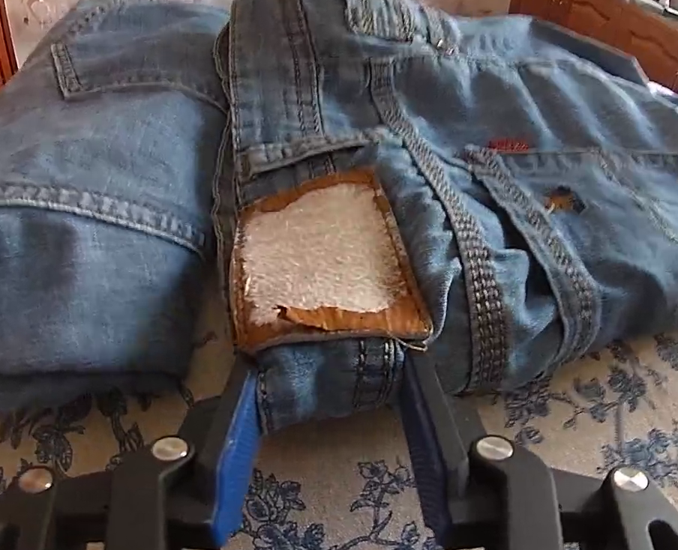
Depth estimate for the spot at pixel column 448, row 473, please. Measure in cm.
I'd estimate 7.4 centimeters.
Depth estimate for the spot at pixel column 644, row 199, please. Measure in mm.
176 millimeters, roughly.
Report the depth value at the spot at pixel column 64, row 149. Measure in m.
The camera is 0.139 meters from the spot at pixel column 64, row 149.
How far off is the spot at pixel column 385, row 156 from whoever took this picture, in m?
It's 0.171 meters away.
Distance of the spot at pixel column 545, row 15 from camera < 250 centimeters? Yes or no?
yes
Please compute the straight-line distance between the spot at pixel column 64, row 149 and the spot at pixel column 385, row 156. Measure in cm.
About 12.0 centimeters.
